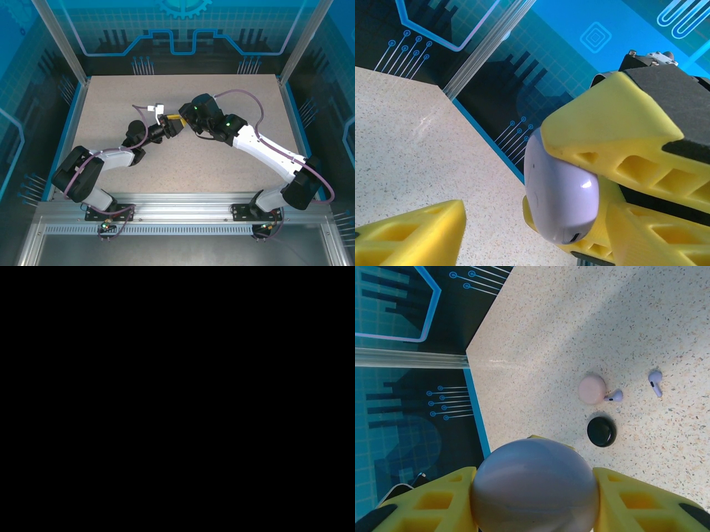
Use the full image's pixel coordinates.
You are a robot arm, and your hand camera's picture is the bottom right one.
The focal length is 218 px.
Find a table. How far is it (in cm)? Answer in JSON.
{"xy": [577, 316], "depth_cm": 38.4}
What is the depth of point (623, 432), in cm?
32.8
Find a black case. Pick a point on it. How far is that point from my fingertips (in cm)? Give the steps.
Where the fingertips would meet: at (536, 481), depth ≈ 9.3 cm
Black case: at (602, 431), depth ≈ 33.7 cm
Forward = object depth − fingertip depth = 33.7 − 9.3 = 24.4 cm
Right of the fingertips ≈ 10.6 cm
Down from the fingertips ≈ 1.2 cm
Straight-line distance = √(forward² + right² + down²) = √(24.4² + 10.6² + 1.2²) = 26.6 cm
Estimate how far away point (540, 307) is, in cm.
45.7
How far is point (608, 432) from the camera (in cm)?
32.9
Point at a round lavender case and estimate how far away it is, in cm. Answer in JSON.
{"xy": [535, 501], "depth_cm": 7.7}
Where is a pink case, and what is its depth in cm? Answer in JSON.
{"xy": [592, 389], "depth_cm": 35.0}
